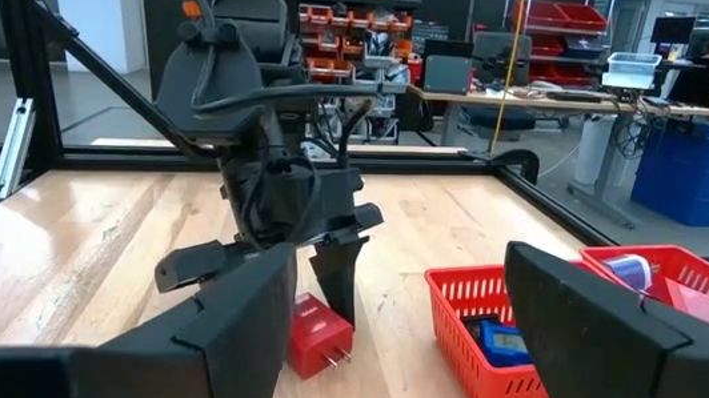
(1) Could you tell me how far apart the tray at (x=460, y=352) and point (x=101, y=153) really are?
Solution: 0.639 metres
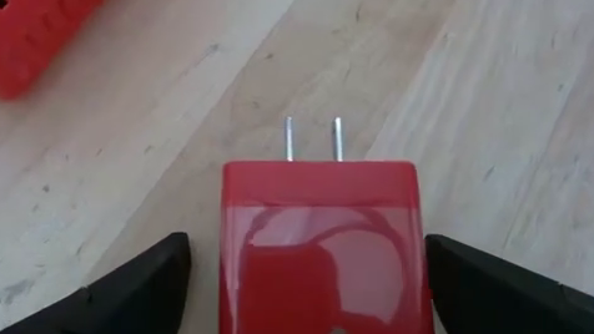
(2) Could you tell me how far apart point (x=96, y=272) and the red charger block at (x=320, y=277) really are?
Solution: 0.052 metres
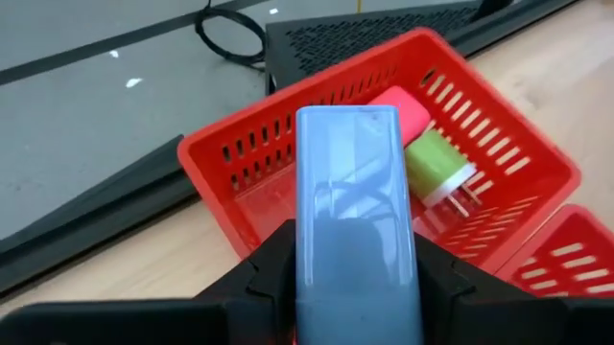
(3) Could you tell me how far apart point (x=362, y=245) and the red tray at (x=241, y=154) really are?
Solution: 0.099 metres
